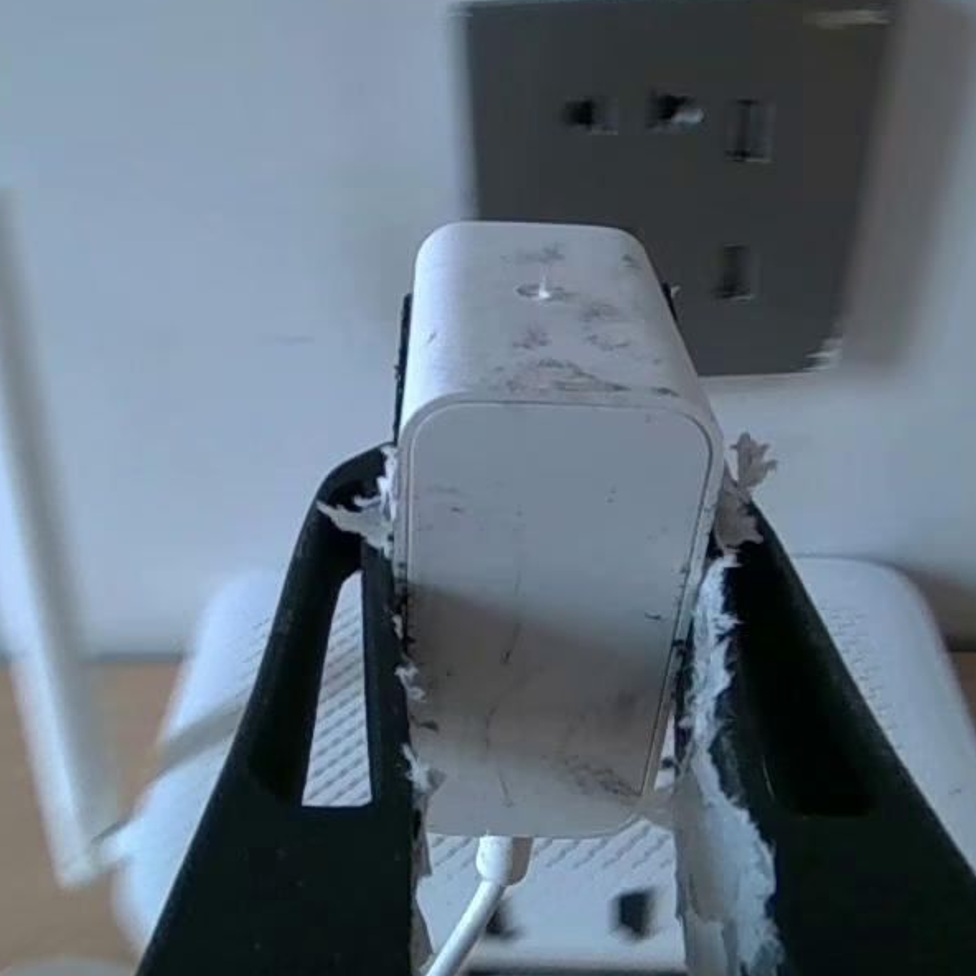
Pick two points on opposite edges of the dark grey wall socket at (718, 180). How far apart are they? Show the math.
Actual size: about 8.7 cm
Edge pixels: (473, 192), (865, 174)
Apparent size = sqrt((865 - 473)^2 + (192 - 174)^2) = 392 px
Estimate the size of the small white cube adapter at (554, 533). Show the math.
Actual size: about 6.9 cm
Edge pixels: (543, 837), (567, 226)
Apparent size = sqrt((567 - 543)^2 + (837 - 226)^2) = 611 px
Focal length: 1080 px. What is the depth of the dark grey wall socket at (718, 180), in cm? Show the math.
Depth = focal length * actual size / apparent size = 1080 * 8.7 / 392 = 24.0 cm
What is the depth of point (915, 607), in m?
0.271
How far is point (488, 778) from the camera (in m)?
0.116
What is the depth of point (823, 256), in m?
0.247
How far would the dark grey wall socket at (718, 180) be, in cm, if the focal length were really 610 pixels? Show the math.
Depth = focal length * actual size / apparent size = 610 * 8.7 / 392 = 13.5 cm
